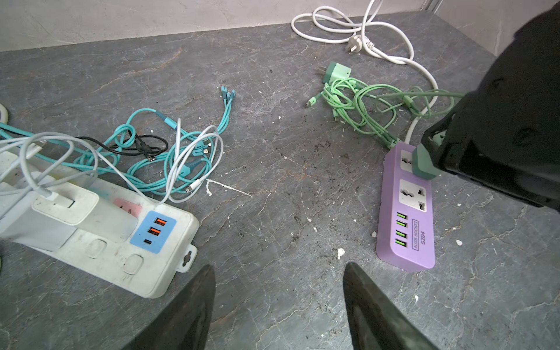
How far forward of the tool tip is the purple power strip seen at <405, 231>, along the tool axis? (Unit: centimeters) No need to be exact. 11
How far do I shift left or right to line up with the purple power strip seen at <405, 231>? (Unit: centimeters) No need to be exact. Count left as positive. -15
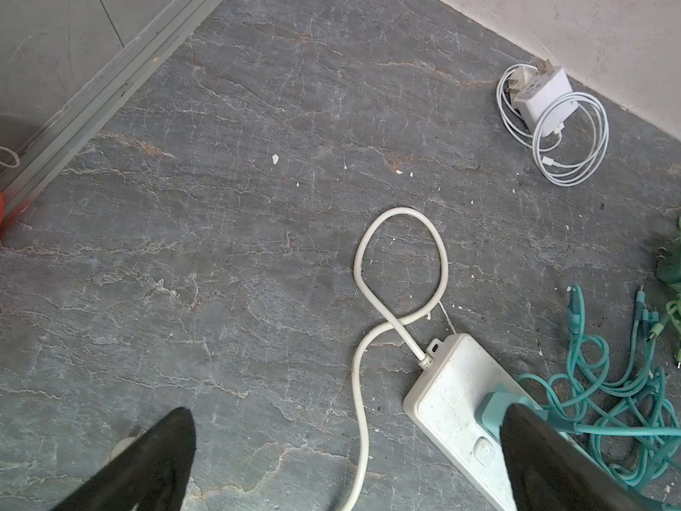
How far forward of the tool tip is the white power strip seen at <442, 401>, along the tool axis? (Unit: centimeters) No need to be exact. 11
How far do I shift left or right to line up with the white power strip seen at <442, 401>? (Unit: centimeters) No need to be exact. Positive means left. -7
